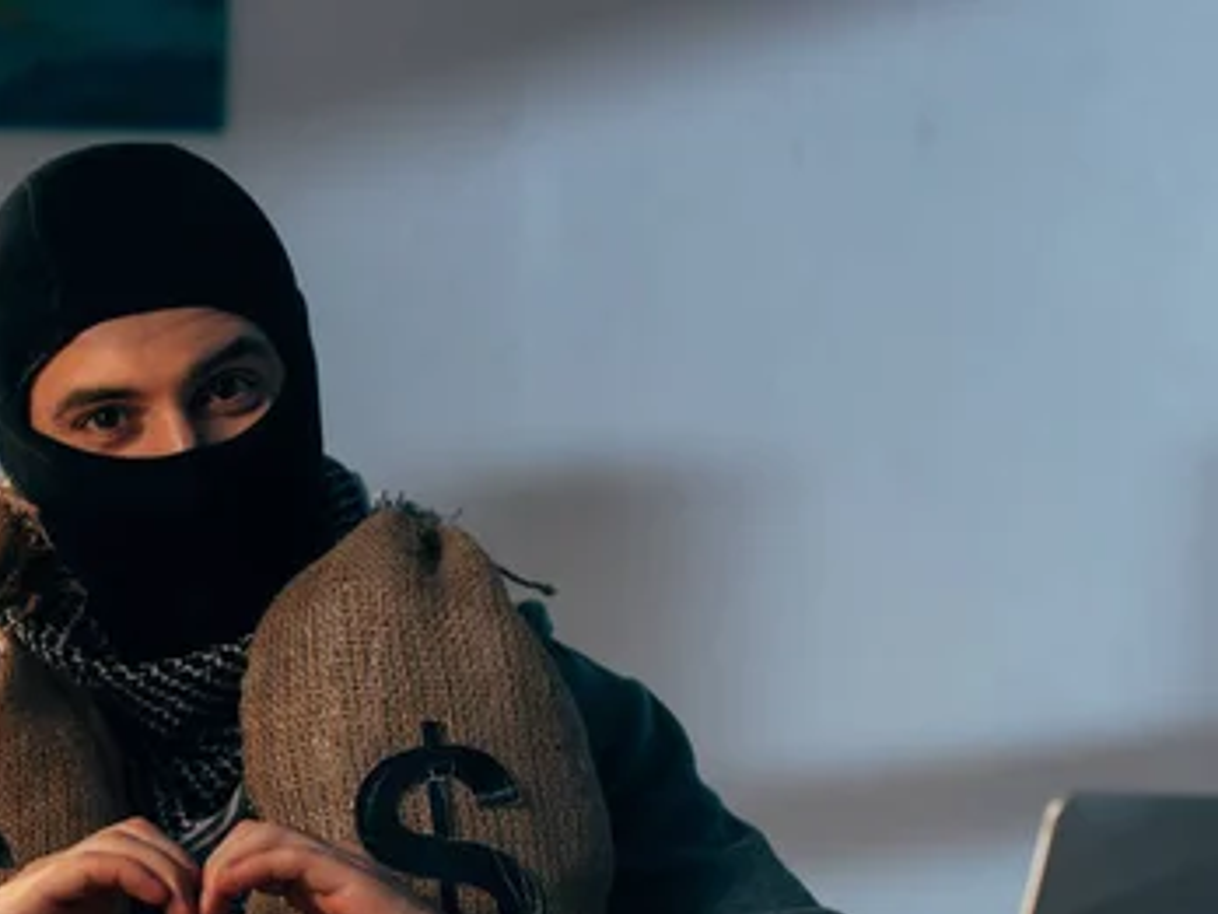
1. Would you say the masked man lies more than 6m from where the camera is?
no
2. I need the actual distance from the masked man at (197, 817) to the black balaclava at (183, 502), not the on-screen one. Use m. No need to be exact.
0.2
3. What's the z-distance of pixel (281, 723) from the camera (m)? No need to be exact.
2.6
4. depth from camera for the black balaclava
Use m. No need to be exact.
2.7
